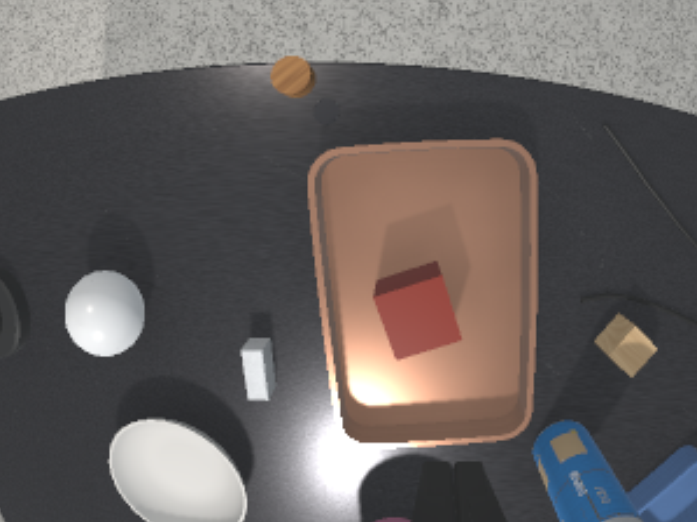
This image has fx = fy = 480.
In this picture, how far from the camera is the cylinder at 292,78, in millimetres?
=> 307 millimeters.
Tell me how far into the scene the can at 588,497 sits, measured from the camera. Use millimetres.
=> 260 millimeters.
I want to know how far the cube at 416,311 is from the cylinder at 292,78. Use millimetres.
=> 177 millimeters.
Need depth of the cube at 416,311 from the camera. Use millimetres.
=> 301 millimeters.
